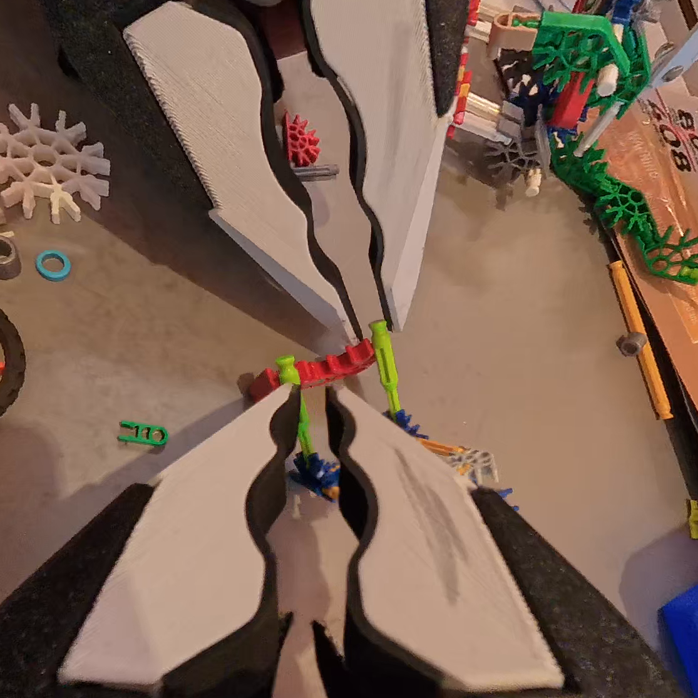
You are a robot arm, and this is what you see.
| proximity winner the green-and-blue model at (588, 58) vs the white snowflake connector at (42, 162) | The white snowflake connector. |
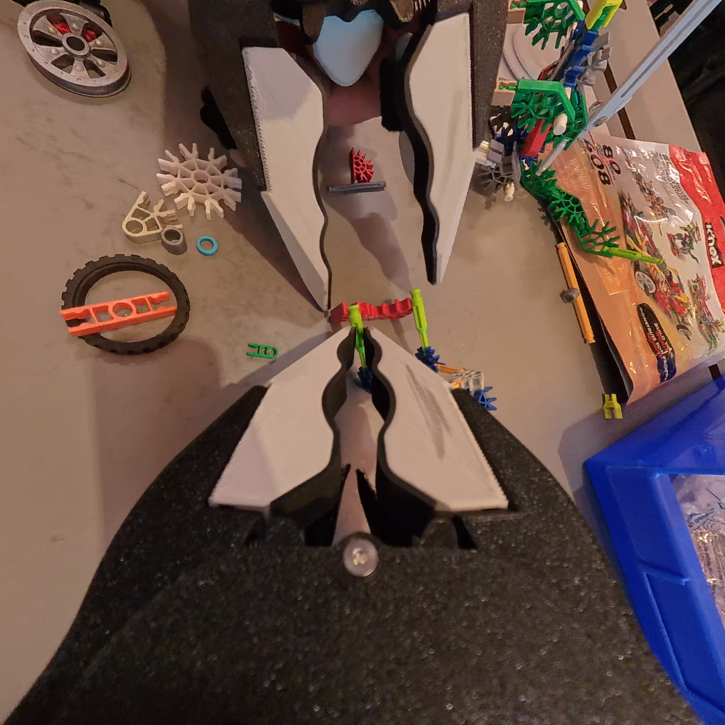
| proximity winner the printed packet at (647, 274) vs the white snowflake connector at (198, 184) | The white snowflake connector. |
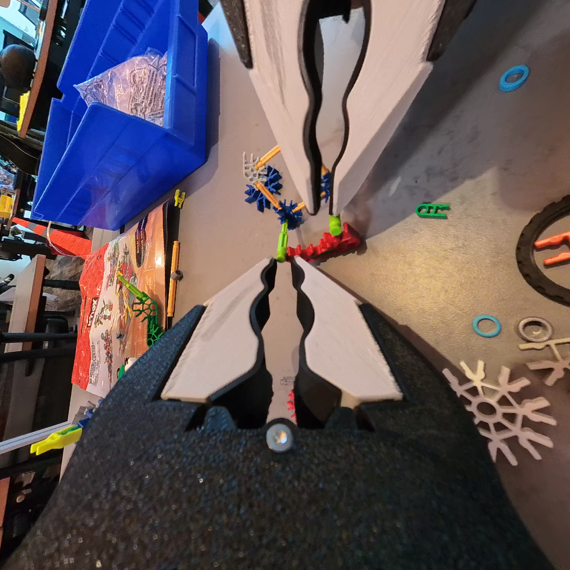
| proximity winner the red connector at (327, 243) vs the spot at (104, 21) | The red connector at (327, 243). |
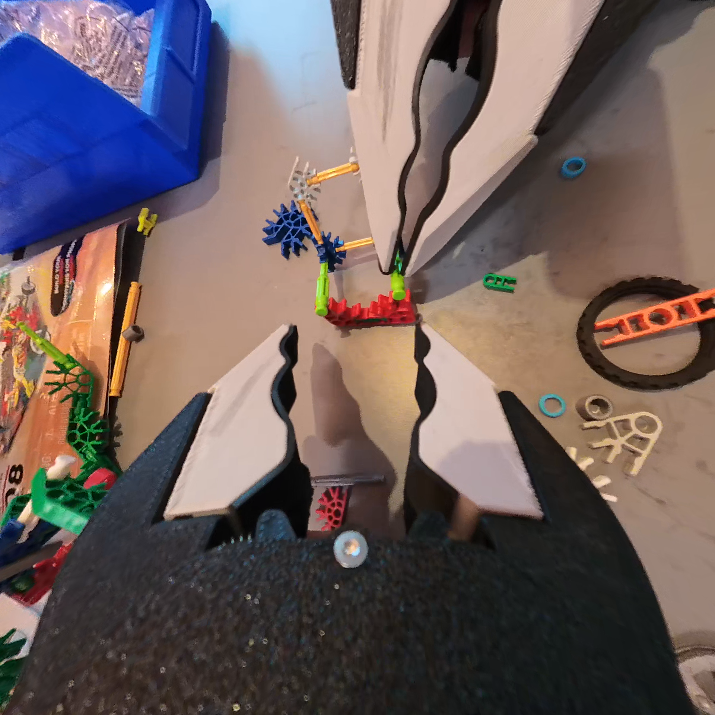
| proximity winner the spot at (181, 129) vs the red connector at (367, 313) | The red connector at (367, 313). |
